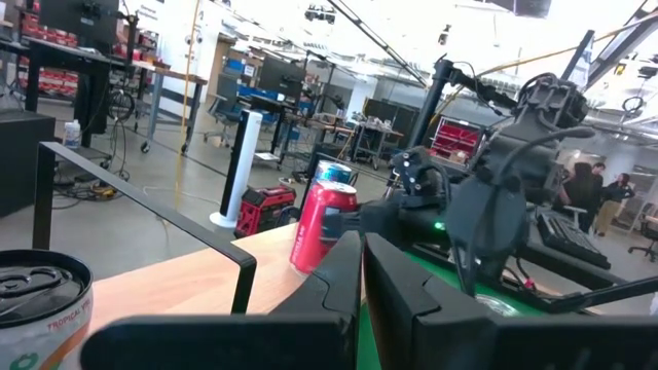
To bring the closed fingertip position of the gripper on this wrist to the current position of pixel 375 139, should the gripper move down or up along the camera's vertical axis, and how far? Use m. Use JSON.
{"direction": "up", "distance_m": 0.703}

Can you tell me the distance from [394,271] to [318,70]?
5.228m

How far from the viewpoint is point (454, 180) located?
34.8 centimetres

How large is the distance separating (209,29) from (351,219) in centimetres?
494.4

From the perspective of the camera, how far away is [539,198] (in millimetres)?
313

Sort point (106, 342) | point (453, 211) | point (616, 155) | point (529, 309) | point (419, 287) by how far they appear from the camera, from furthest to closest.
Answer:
1. point (616, 155)
2. point (529, 309)
3. point (453, 211)
4. point (419, 287)
5. point (106, 342)

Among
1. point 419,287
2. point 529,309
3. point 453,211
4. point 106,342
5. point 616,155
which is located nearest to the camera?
point 106,342

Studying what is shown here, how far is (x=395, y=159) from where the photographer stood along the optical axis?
1.252 ft

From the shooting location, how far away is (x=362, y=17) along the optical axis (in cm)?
452.6

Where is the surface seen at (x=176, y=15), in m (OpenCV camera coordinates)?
(-1.898, -2.100, 4.021)

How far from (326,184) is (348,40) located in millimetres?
4844

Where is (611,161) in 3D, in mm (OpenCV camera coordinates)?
(3509, -329, 4135)

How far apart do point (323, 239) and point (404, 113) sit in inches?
182.47

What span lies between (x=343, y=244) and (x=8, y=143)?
7.616 ft

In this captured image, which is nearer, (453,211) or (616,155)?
(453,211)

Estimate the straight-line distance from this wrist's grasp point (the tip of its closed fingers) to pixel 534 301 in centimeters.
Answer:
68.5

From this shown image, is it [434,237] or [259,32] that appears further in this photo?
[259,32]

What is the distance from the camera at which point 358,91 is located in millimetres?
5049

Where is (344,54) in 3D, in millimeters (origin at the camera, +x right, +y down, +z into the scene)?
(192, -1969, 4913)

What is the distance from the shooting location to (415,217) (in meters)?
0.362

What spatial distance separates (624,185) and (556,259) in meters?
4.604

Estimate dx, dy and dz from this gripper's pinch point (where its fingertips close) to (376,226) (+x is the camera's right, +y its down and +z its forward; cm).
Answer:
(3.6, 2.1, 23.7)

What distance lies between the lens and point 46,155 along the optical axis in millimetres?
251

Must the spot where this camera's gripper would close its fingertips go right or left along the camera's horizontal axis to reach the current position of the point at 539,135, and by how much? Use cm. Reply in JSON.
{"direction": "right", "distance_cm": 22.0}

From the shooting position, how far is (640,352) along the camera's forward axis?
0.116 ft

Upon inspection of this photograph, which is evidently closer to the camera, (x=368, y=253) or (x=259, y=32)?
(x=368, y=253)

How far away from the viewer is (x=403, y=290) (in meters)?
0.067
